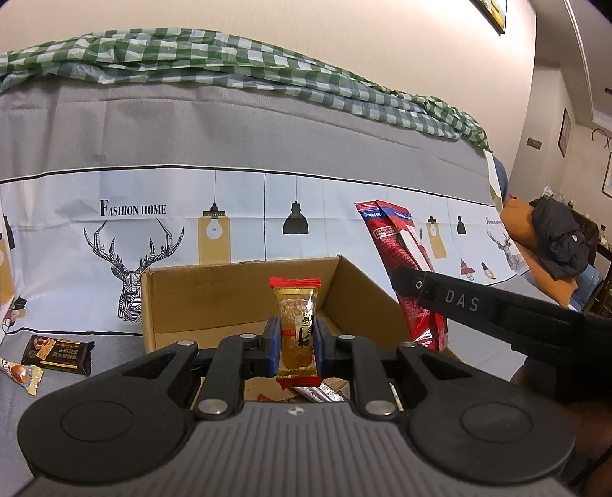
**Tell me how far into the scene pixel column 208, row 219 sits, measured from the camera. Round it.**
Pixel column 208, row 219 sits about 20 in away.

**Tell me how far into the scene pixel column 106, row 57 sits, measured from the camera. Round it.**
Pixel column 106, row 57 sits about 12 in away.

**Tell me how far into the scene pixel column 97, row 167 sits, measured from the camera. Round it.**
Pixel column 97, row 167 sits about 15 in away.

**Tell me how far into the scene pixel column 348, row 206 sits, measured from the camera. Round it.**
Pixel column 348, row 206 sits about 25 in away.

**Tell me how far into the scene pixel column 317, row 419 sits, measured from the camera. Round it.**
Pixel column 317, row 419 sits about 2 in away.

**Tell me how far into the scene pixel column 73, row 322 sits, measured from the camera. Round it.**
Pixel column 73, row 322 sits about 13 in away.

